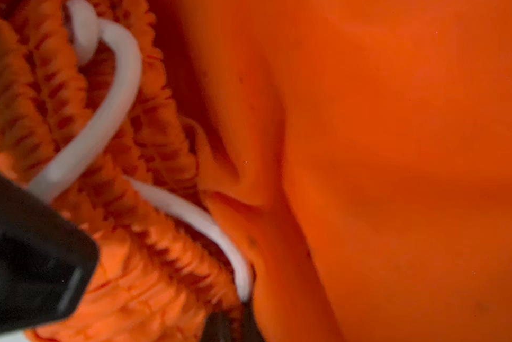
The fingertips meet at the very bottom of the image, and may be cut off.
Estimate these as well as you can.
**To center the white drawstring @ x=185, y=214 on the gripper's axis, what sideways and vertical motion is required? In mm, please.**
left by 11, then up by 29

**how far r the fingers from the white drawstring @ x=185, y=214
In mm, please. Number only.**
33

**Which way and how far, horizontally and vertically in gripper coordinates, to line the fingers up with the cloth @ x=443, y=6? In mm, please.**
right by 44, then up by 76

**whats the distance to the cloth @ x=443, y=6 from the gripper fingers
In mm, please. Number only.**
89

